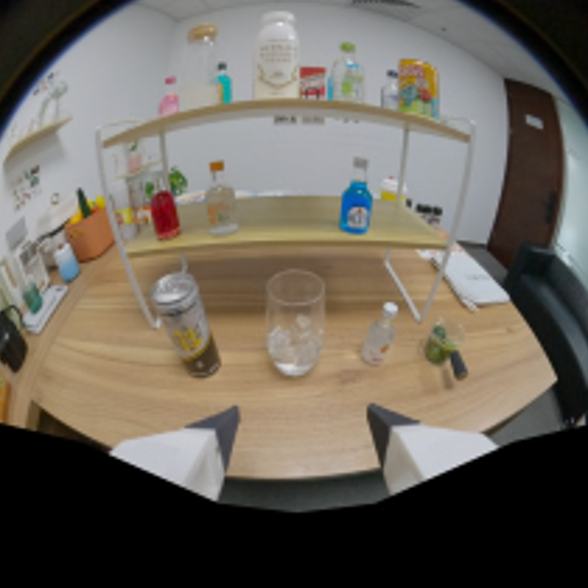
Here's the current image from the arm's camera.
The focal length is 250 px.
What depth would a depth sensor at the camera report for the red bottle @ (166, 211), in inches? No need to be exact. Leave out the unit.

11

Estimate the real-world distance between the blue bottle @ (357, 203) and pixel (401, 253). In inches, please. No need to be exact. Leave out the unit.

15

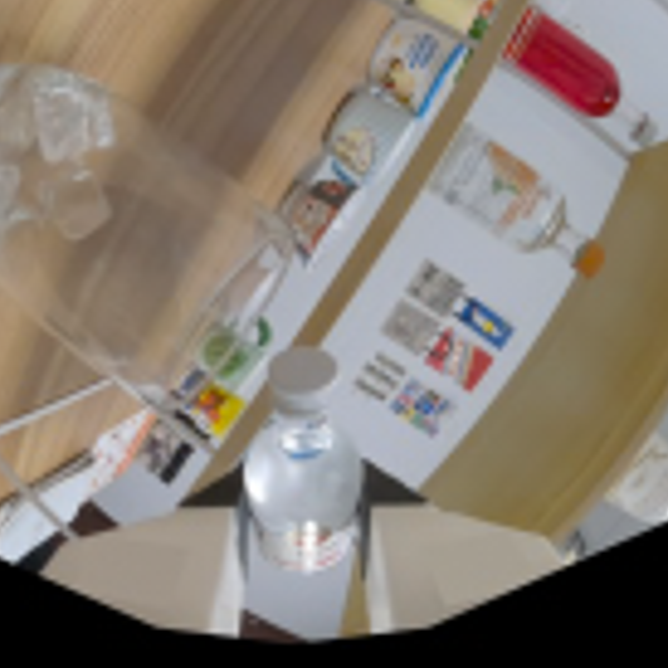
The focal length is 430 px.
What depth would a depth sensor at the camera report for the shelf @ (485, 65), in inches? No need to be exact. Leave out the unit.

6

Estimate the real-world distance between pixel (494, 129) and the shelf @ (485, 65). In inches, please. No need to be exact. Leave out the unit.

78

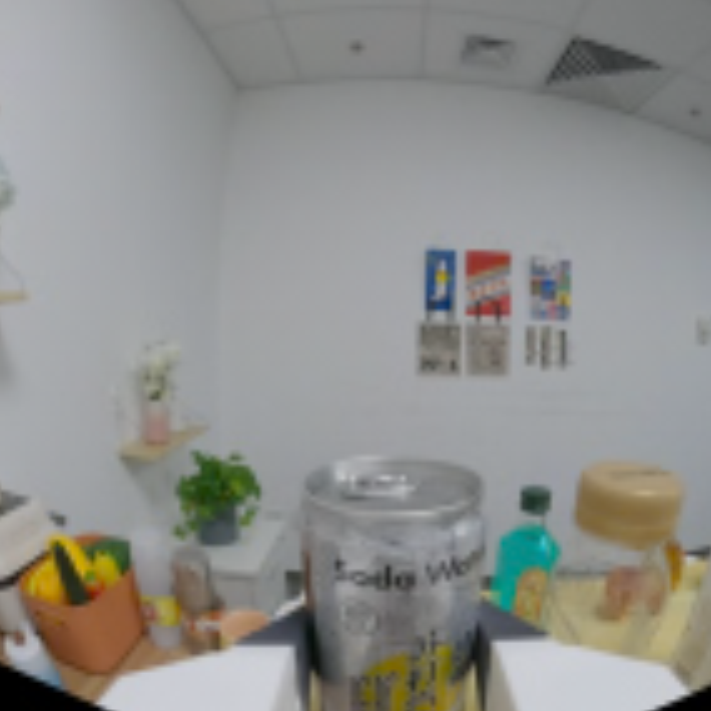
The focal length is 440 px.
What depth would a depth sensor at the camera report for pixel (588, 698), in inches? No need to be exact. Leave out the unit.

2

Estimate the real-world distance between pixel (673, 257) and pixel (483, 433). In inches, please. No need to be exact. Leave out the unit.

55

